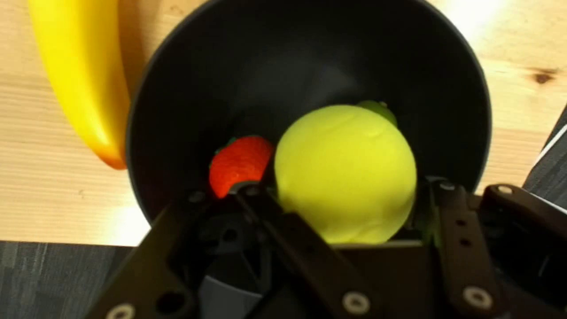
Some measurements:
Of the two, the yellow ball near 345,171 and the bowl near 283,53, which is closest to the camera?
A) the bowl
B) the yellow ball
B
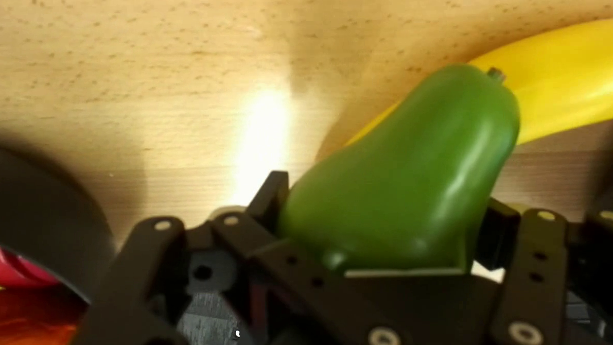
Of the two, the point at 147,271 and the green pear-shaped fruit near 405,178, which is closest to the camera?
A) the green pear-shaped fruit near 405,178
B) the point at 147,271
B
